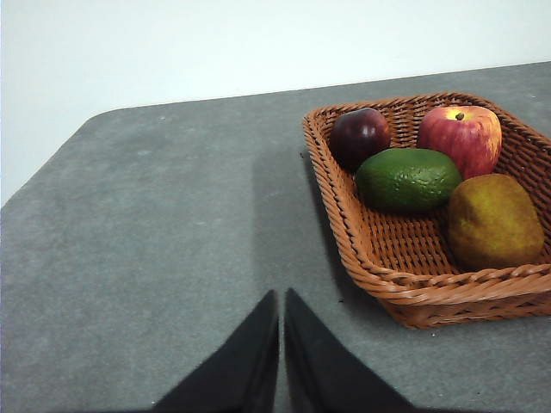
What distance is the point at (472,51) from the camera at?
About 27.4 inches.

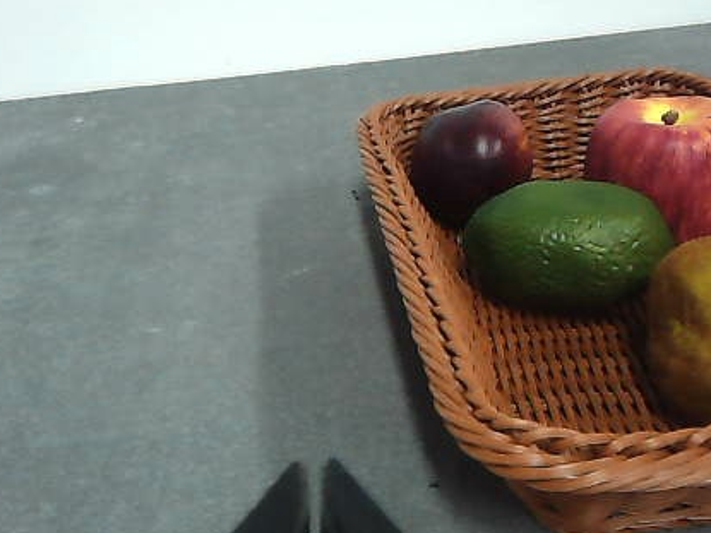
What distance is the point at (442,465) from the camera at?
About 11.1 inches.

